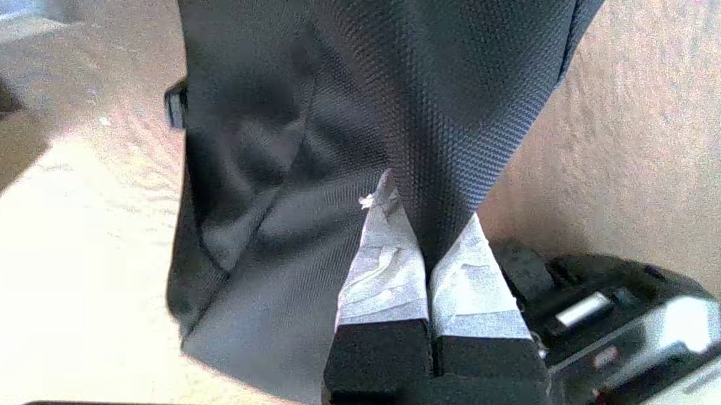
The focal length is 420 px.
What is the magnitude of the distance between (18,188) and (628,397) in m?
0.716

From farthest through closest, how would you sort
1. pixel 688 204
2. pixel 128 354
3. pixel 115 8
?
pixel 688 204, pixel 128 354, pixel 115 8

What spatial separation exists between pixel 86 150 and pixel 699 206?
108.2 cm

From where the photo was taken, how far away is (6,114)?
39.6 cm

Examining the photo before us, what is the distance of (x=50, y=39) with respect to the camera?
414 mm

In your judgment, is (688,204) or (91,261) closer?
(91,261)

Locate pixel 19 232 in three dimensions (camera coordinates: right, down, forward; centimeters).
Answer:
(-37.7, 3.3, 47.7)

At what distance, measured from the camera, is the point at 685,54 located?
0.668 meters

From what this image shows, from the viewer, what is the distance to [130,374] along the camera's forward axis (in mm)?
596

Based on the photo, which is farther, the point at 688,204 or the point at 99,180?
the point at 688,204

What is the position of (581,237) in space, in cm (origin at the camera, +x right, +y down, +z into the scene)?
(41.7, 6.7, 77.5)

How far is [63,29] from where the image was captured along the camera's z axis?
1.355ft

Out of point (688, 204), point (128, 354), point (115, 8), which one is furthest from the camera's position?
point (688, 204)

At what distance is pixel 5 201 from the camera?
0.459m

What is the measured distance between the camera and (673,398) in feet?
1.460

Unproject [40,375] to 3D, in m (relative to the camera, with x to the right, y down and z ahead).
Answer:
(-0.411, 0.223, 0.555)

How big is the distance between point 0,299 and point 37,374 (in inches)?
4.72

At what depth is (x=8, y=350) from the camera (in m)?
0.529

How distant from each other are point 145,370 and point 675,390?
2.190 feet

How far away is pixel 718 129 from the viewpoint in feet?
2.532

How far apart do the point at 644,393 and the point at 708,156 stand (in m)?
0.580
